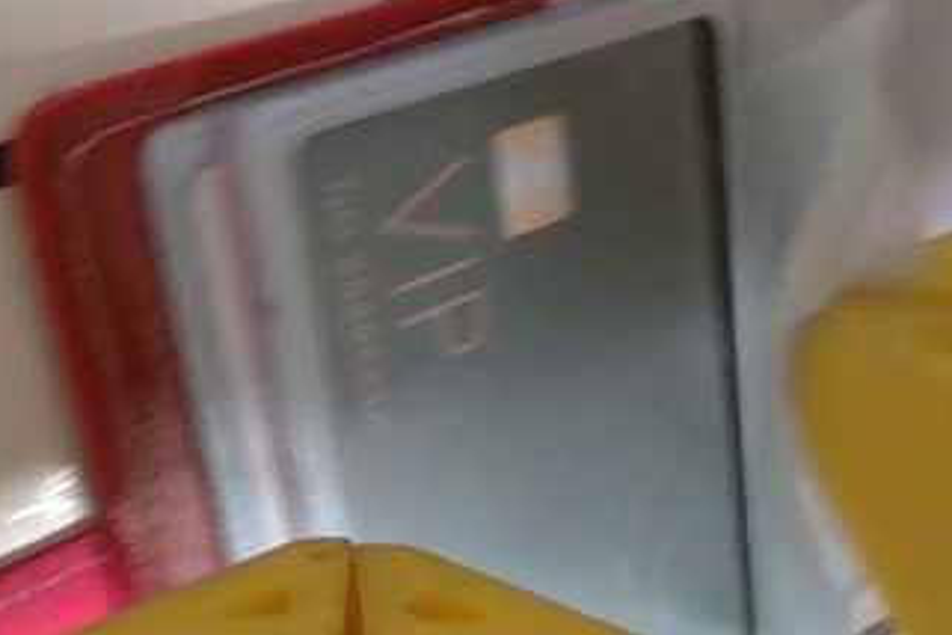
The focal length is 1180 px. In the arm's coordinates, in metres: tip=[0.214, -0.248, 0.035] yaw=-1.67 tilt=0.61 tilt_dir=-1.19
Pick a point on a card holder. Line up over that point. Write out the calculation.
Card holder: at (84, 256)
Spot straight below the gripper: (226, 485)
Offset right in the image ≈ -0.012 m
Offset up in the image ≈ 0.024 m
Image right, in the arm's axes = (cos(yaw), sin(yaw)) = (cos(-1.67), sin(-1.67)) = (-0.099, -0.995)
Image up, in the arm's axes = (-sin(yaw), cos(yaw)) = (0.995, -0.099)
Move = offset right * image right + offset up * image up = -0.012 * (-0.099, -0.995) + 0.024 * (0.995, -0.099) = (0.025, 0.010) m
Goal = tip + move = (0.214, -0.248) + (0.025, 0.010) = (0.239, -0.238) m
Length of the move = sqrt(0.025^2 + 0.010^2) = 0.027 m
Lined up before moving (within 0.02 m)? 0.027 >= 0.02, so no
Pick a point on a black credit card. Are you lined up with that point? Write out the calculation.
Black credit card: at (538, 316)
Spot straight below the gripper: (226, 485)
Offset right in the image ≈ 0.037 m
Offset up in the image ≈ 0.011 m
Image right, in the arm's axes = (cos(yaw), sin(yaw)) = (cos(-1.67), sin(-1.67)) = (-0.099, -0.995)
Image up, in the arm's axes = (-sin(yaw), cos(yaw)) = (0.995, -0.099)
Move = offset right * image right + offset up * image up = 0.037 * (-0.099, -0.995) + 0.011 * (0.995, -0.099) = (0.007, -0.038) m
Goal = tip + move = (0.214, -0.248) + (0.007, -0.038) = (0.221, -0.286) m
Length of the move = sqrt(0.007^2 + (-0.038)^2) = 0.039 m
Lined up (within 0.02 m)? 0.039 >= 0.02, so no
